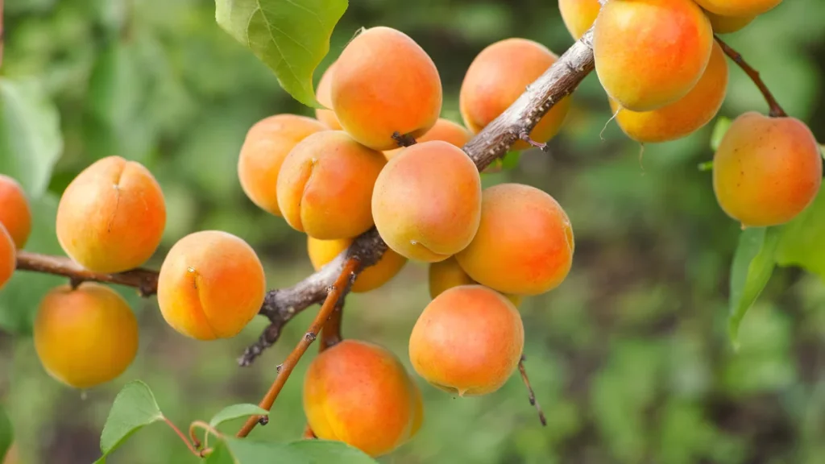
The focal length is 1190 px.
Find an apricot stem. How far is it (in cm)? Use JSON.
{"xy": [753, 77], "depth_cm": 49.4}
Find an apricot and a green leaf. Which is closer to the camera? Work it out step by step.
Apricot: pixel (385, 89), depth ≈ 43.3 cm
Green leaf: pixel (750, 272), depth ≈ 51.6 cm
Depths: 43.3 < 51.6
Closer: apricot
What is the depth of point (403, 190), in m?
0.42
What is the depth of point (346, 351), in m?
0.46
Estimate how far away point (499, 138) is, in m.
0.44
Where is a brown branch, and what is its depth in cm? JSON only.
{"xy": [306, 339], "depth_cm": 41.7}
